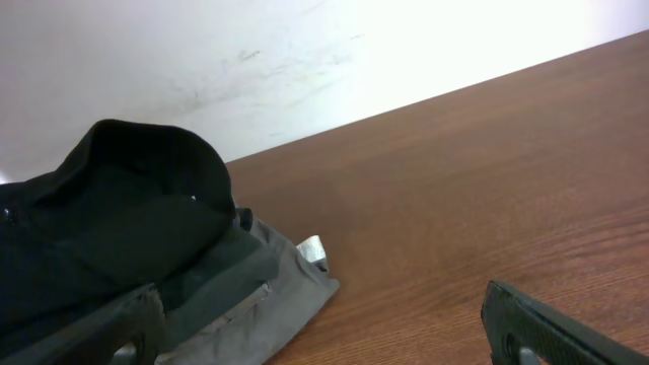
How far is the point at (219, 248) from where the picture was taken? 0.237 m
Could you estimate how far the point at (295, 210) is from the camera? 0.437 m
The point at (201, 325) — depth? 0.219 m
